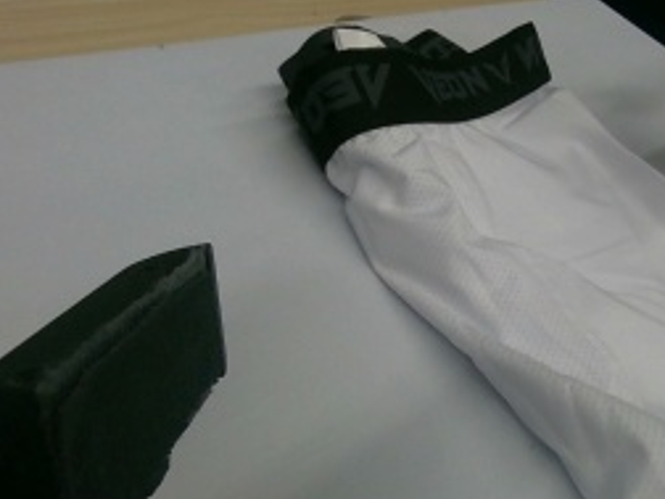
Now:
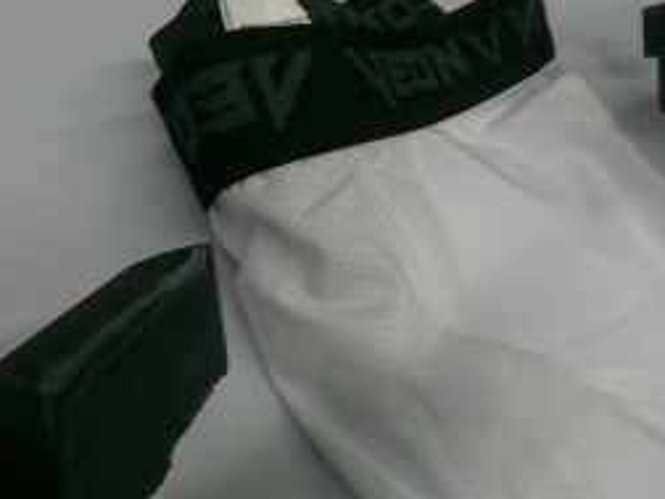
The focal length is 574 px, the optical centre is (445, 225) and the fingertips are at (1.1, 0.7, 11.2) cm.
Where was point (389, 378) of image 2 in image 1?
[450, 251]
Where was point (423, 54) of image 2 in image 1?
[456, 75]
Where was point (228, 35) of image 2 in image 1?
[340, 53]
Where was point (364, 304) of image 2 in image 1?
[432, 209]
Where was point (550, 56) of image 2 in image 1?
[547, 79]
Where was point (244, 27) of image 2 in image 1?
[348, 49]
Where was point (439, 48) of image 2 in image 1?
[466, 73]
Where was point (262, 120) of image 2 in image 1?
[364, 101]
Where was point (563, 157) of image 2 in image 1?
[560, 144]
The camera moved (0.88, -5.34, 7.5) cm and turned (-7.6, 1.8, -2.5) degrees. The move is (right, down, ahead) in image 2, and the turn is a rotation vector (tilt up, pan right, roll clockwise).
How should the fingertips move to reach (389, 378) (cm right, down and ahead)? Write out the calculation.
In image 1: (450, 251)
Lens distortion: small
Corrected for the turn = (450, 251) rotated by (7.6, -1.8, 2.5) degrees = (432, 175)
Parallax in y = 175 - 378 = -203 px
Pixels from centre = 175 - 225 = -50 px
Depth = (focal length * move down - pixels from centre * move ahead) / parallax = (574 * (-5.34) - (-50) * 7.5) / (-203) = (-3065.16 - (-375)) / (-203) = -2690.16 / (-203) = 13.3 cm
Right of the camera = (x - centre x) * depth / focal length = (389 - 445) * 13.3 / 574 = -1.3 cm
Down from the camera = (y - centre y) * depth / focal length = (378 - 225) * 13.3 / 574 = 3.5 cm
From the fingertips = (right, down, depth) - fingertips = (-1.3, 3.5, 13.3) - (1.1, 0.7, 11.2) = (-2.4, 2.8, 2.1) cm
Between the fingers? no
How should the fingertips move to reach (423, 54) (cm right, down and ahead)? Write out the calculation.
In image 1: (456, 75)
Lens distortion: small
Corrected for the turn = (456, 75) rotated by (7.6, -1.8, 2.5) degrees = (447, -9)
Parallax in y = -9 - 54 = -63 px
Pixels from centre = -9 - 225 = -234 px
Depth = (focal length * move down - pixels from centre * move ahead) / parallax = (574 * (-5.34) - (-234) * 7.5) / (-63) = (-3065.16 - (-1755)) / (-63) = -1310.16 / (-63) = 20.8 cm
Right of the camera = (x - centre x) * depth / focal length = (423 - 445) * 20.8 / 574 = -0.8 cm
Down from the camera = (y - centre y) * depth / focal length = (54 - 225) * 20.8 / 574 = -6.2 cm
From the fingertips = (right, down, depth) - fingertips = (-0.8, -6.2, 20.8) - (1.1, 0.7, 11.2) = (-1.9, -6.9, 9.6) cm
Between the fingers? no
